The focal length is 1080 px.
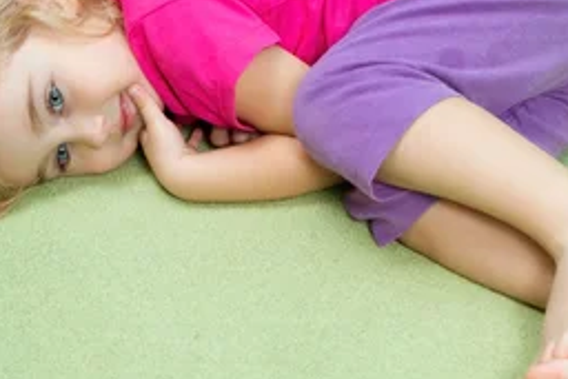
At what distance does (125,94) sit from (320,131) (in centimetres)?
28

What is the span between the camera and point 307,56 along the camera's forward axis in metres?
1.22

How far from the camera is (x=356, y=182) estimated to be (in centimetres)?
99

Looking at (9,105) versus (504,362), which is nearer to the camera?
(504,362)

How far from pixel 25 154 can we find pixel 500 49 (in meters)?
0.49

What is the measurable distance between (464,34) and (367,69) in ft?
0.36

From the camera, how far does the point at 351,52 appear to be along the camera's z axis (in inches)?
40.0

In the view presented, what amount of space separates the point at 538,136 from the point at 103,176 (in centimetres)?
47

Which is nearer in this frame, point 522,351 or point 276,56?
point 522,351

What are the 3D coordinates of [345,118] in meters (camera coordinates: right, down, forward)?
(0.06, -0.06, 0.98)

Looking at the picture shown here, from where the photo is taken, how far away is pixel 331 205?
111 cm

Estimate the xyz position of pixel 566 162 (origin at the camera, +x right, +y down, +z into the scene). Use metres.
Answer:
(0.30, -0.03, 1.13)

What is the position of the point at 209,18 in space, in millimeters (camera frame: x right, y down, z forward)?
(-76, -176, 1125)

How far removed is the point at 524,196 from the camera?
93 centimetres

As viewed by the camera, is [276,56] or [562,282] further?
[276,56]

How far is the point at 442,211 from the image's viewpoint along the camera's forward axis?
1.00 metres

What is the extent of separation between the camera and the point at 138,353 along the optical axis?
0.92 metres

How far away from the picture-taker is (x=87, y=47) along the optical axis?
117 cm

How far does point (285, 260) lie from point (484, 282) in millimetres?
188

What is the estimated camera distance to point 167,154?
114cm

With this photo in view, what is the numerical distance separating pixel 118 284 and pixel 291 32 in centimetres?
36
